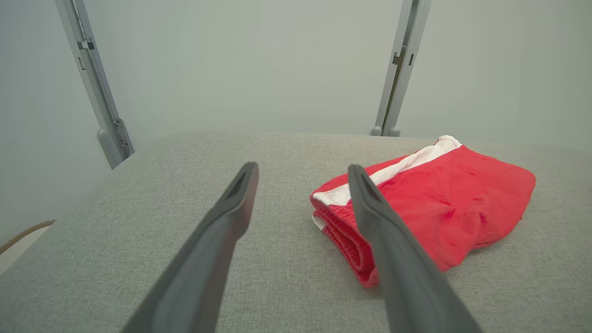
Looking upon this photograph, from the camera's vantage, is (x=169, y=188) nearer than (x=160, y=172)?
Yes

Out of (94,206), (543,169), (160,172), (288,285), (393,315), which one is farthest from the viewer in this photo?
(543,169)

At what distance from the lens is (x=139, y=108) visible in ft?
2.678

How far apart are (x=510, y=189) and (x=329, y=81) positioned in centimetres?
60.2

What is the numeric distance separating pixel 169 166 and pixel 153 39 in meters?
0.578

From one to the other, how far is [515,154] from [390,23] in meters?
0.498

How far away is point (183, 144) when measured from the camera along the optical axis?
42.1 centimetres

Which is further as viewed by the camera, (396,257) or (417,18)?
(417,18)

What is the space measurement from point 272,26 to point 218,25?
0.163m

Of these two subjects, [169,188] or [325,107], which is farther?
[325,107]

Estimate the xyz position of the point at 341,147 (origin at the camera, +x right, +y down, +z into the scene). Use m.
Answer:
(0.082, -0.020, 0.419)

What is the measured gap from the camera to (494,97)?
795 millimetres

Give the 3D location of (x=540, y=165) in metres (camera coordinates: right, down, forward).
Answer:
(0.460, 0.013, 0.406)

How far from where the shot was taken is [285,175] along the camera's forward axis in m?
0.333

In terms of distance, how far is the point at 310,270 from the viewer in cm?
21.3

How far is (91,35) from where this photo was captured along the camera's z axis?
26.91 inches

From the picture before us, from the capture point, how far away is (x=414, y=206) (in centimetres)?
23.6

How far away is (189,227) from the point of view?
9.84 inches

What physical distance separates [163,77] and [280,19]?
439 millimetres

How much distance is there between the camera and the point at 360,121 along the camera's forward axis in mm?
850

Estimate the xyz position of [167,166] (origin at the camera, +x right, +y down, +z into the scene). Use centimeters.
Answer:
(-20.6, 1.2, 35.6)

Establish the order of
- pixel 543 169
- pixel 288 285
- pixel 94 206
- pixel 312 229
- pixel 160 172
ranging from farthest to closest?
1. pixel 543 169
2. pixel 160 172
3. pixel 94 206
4. pixel 312 229
5. pixel 288 285

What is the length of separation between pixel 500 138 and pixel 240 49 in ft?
3.390
